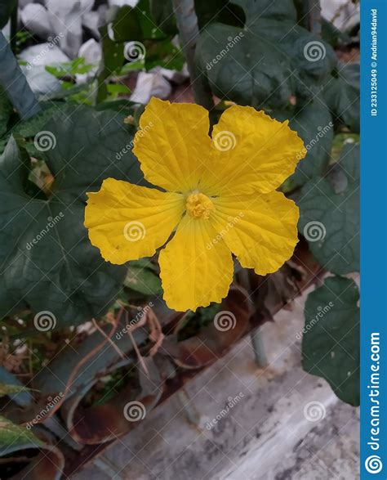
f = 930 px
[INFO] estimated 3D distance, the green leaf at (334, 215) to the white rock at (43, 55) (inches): 9.8
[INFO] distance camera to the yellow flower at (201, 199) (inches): 13.7
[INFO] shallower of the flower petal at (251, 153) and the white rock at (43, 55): flower petal
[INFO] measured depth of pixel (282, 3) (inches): 14.8
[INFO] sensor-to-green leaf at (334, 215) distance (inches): 15.2
